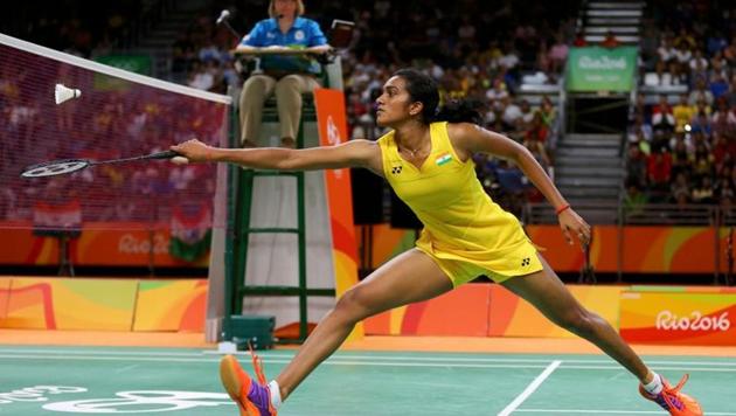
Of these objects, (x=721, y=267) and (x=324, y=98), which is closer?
(x=324, y=98)

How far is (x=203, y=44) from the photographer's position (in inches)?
1155

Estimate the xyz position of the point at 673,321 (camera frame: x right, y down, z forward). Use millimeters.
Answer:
(3059, 1141, 13203)

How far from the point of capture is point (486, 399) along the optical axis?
29.1 feet

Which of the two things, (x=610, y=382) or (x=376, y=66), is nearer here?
(x=610, y=382)

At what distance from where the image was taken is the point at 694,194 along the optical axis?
2122 centimetres

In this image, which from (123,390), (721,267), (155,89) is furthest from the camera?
(721,267)

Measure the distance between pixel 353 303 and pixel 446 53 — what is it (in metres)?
21.7

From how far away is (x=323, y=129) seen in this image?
12648 mm

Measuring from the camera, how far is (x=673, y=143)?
22.3 meters

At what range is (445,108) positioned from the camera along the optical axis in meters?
7.05

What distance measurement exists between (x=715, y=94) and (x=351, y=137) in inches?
261

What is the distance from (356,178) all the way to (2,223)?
29.9 feet

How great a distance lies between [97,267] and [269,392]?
638 inches

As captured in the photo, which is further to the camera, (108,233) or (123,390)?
(108,233)

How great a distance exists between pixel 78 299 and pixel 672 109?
12342mm

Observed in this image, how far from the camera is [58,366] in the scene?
10875 mm

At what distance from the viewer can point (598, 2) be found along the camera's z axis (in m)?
29.9

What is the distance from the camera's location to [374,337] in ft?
44.8

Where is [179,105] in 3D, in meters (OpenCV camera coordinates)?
(-1.71, -0.93, 11.98)

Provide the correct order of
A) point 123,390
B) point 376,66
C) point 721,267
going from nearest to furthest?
point 123,390, point 721,267, point 376,66

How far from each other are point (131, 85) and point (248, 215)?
2.01 meters

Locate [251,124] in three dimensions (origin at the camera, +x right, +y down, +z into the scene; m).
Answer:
(-1.10, -0.79, 12.44)
